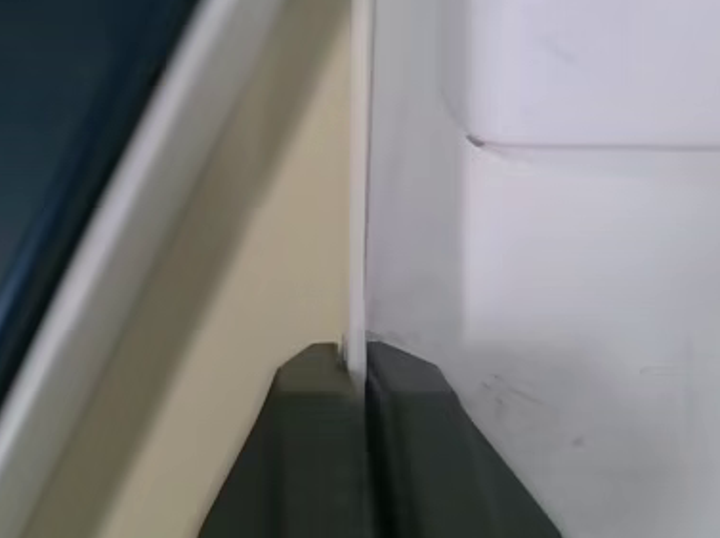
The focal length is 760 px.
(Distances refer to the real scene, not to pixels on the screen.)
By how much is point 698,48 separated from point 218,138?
71 mm

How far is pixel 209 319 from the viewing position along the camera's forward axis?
0.12m

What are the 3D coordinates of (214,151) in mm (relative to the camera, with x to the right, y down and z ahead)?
(-23, -19, 119)

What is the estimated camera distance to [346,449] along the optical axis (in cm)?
6.9

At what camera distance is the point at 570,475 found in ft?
0.34

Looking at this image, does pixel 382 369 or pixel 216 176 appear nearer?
pixel 382 369

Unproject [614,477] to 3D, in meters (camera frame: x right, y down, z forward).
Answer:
(0.034, 0.028, 0.103)

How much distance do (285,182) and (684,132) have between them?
5.8 centimetres

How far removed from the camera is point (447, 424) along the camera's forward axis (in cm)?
7.5

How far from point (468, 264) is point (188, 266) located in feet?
0.14

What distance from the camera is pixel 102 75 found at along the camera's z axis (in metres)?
0.10

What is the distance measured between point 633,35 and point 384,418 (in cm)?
7.0

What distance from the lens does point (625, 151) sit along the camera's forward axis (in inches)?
4.30

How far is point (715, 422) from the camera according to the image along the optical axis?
10.6 centimetres

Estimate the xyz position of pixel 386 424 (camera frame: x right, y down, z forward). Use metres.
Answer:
(0.002, 0.015, 0.074)

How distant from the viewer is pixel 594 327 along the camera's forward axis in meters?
0.11

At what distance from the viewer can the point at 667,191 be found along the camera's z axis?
0.358ft

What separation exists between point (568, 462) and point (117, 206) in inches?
2.71

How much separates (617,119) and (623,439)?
0.04 metres
